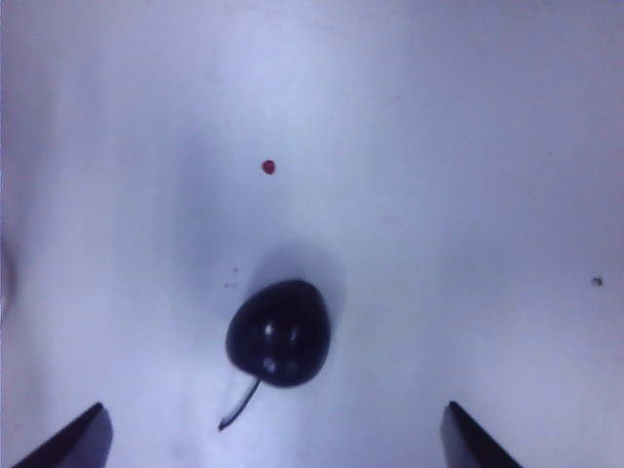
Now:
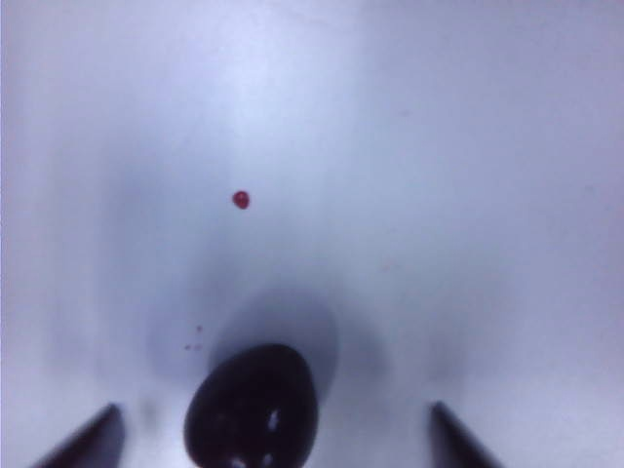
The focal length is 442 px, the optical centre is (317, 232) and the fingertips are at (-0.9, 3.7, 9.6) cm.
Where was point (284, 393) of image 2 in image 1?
[303, 315]
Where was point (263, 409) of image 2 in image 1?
[287, 325]
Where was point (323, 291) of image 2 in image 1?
[332, 249]
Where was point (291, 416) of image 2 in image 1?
[308, 333]
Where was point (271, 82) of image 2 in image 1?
[293, 75]
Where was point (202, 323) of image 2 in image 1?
[237, 266]
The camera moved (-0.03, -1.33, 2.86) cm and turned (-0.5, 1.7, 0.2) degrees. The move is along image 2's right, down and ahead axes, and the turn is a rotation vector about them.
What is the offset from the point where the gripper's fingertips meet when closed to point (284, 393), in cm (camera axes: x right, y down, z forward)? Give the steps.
Same point in image 1: (303, 315)
Lens distortion: small
With the camera's turn undone = (303, 315) rotated by (0.5, -1.7, -0.2) degrees = (290, 311)
Shift in y = 311 - 393 = -82 px
Pixels from centre = 311 - 232 = 79 px
Depth = (focal length × move down - pixels from centre × move ahead) / shift = (442 × (-1.33) - 79 × 2.86) / (-82) = (-587.86 - 225.94) / (-82) = -813.8 / (-82) = 9.9 cm
Right of the camera = (x - centre x) × depth / focal length = (284 - 317) × 9.9 / 442 = -0.7 cm
Down from the camera = (y - centre y) × depth / focal length = (393 - 232) × 9.9 / 442 = 3.6 cm
Offset = (right, down, depth) - fingertips = (-0.7, 3.6, 9.9) - (-0.9, 3.7, 9.6) = (0.2, -0.1, 0.3) cm
Between the fingers? yes
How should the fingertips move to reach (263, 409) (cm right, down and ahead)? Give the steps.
Same point in image 1: (287, 325)
Lens distortion: small
With the camera's turn undone = (287, 325) rotated by (0.5, -1.7, -0.2) degrees = (274, 321)
Shift in y = 321 - 409 = -88 px
Pixels from centre = 321 - 232 = 89 px
Depth = (focal length × move down - pixels from centre × move ahead) / shift = (442 × (-1.33) - 89 × 2.86) / (-88) = (-587.86 - 254.54) / (-88) = -842.4 / (-88) = 9.6 cm
Right of the camera = (x - centre x) × depth / focal length = (263 - 317) × 9.6 / 442 = -1.2 cm
Down from the camera = (y - centre y) × depth / focal length = (409 - 232) × 9.6 / 442 = 3.8 cm
Offset = (right, down, depth) - fingertips = (-1.2, 3.8, 9.6) - (-0.9, 3.7, 9.6) = (-0.3, 0.1, 0.0) cm
Between the fingers? yes
